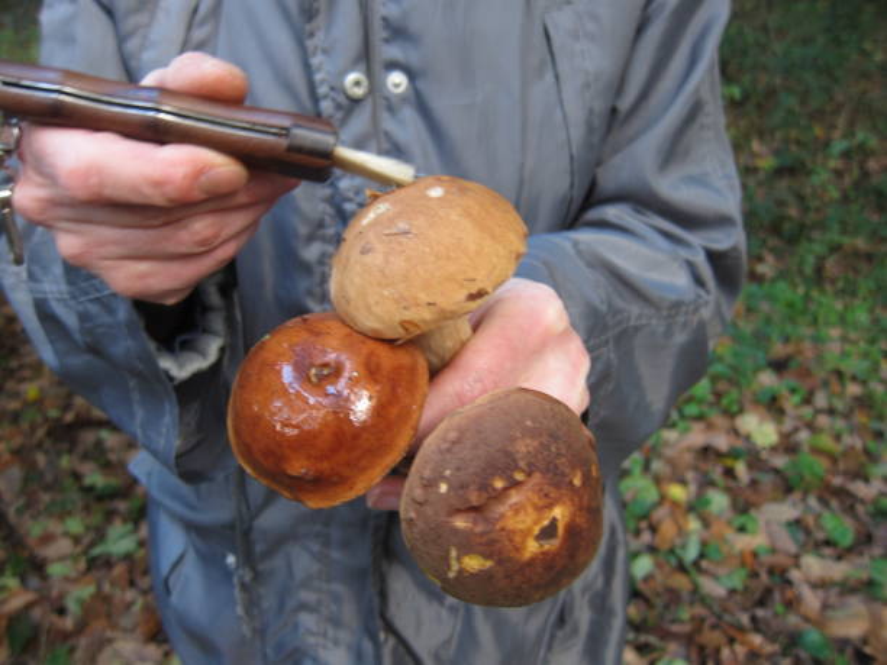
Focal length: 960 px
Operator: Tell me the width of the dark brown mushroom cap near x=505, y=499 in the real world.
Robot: Roughly 8.0 cm.
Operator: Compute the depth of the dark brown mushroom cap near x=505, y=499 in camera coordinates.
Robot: Roughly 34.6 cm.
